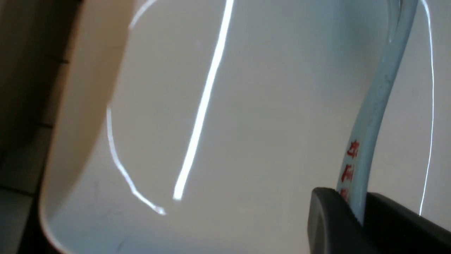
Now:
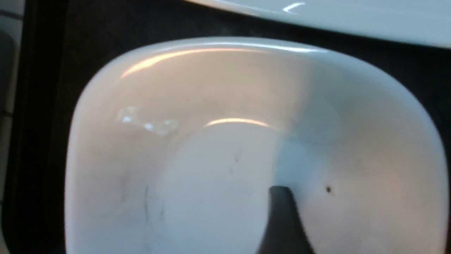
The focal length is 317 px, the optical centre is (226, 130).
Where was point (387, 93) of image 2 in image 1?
out of view
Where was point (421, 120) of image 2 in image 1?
out of view
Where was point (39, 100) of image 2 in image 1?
out of view
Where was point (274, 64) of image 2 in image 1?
out of view
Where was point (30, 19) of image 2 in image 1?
out of view
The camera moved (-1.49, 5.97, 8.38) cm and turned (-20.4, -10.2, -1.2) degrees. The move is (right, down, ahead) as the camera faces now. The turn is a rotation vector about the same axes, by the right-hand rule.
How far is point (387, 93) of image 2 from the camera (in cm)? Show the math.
In image 1: out of view, so can't triangulate
Depth by eye ≈ 9.4 cm
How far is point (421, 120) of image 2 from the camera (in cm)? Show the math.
In image 1: out of view, so can't triangulate
Depth by eye ≈ 9.2 cm
